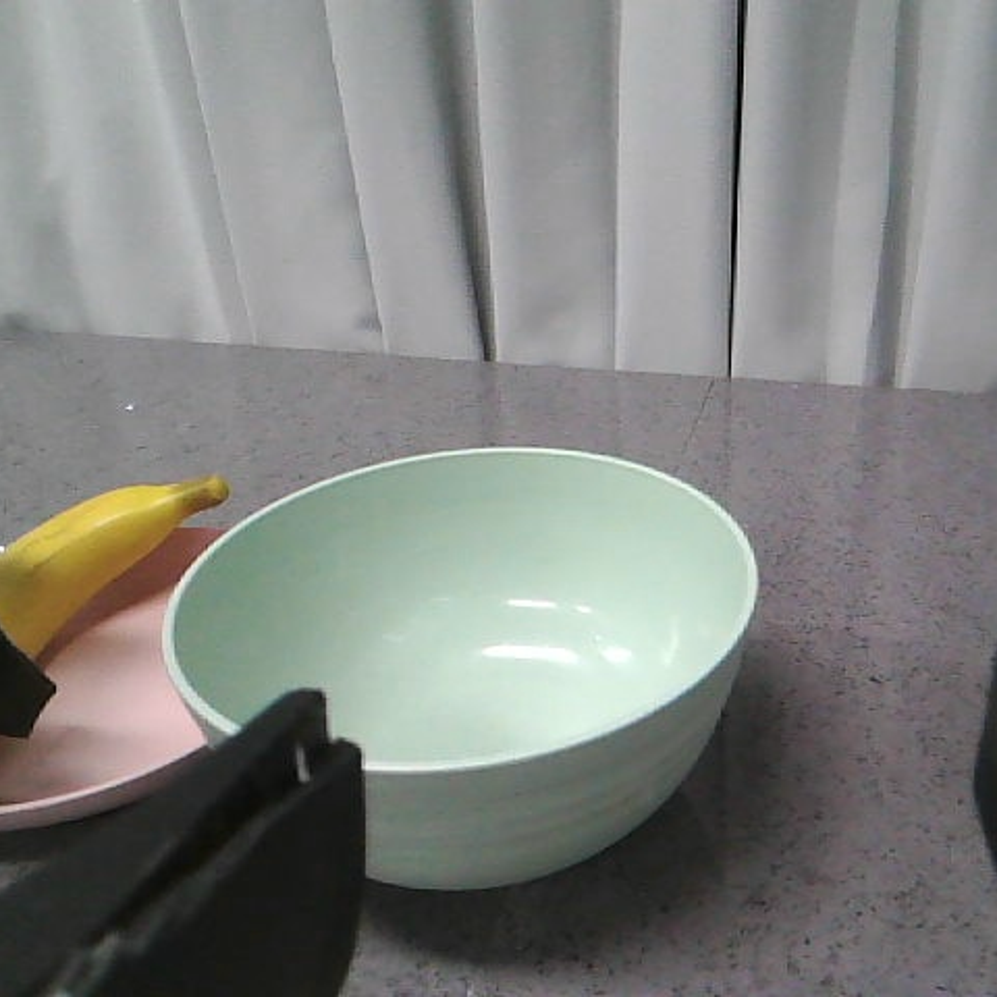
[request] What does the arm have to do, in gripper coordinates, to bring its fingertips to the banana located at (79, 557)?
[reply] left: 10.4 in, then down: 5.2 in, then forward: 13.1 in
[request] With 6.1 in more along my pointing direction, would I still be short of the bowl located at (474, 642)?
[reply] yes
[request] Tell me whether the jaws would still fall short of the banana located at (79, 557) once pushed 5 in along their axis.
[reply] yes
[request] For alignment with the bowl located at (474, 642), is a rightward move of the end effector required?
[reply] no
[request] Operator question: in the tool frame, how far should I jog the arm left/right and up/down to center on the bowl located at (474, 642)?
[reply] left: 3.0 in, then down: 6.0 in
